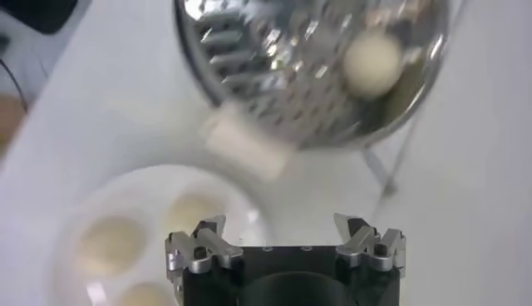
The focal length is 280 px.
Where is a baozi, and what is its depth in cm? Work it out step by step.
Location: (371, 63)
Edge pixels: (368, 30), (377, 96)
Span in the image = √((377 - 368)² + (96 - 30)²) = 67 px
Physical span ≈ 8.0 cm
Distance from the camera = focal length × physical span / span in the image = 280 × 8.0 / 67 = 33.4 cm
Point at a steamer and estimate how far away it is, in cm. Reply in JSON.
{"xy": [250, 76], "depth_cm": 30.5}
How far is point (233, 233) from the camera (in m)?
0.452
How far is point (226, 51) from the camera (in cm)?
29.4
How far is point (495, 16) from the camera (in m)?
0.596
